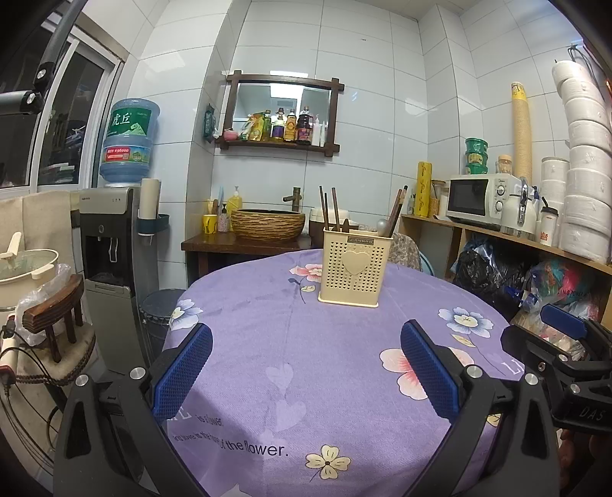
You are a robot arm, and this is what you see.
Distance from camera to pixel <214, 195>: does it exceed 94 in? no
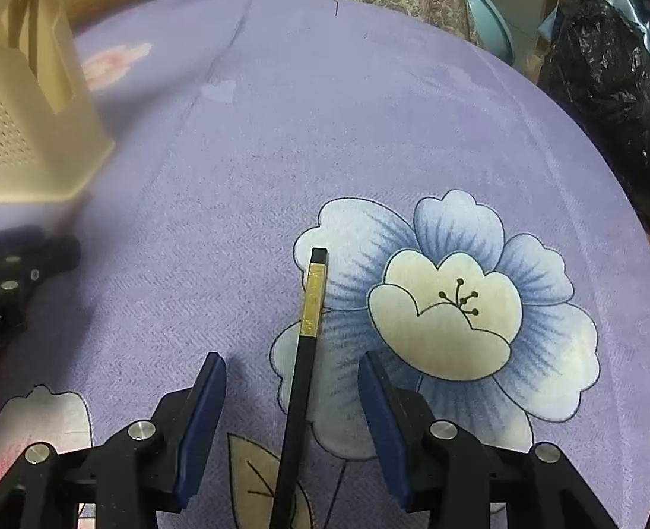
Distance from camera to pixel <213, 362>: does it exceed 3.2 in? yes
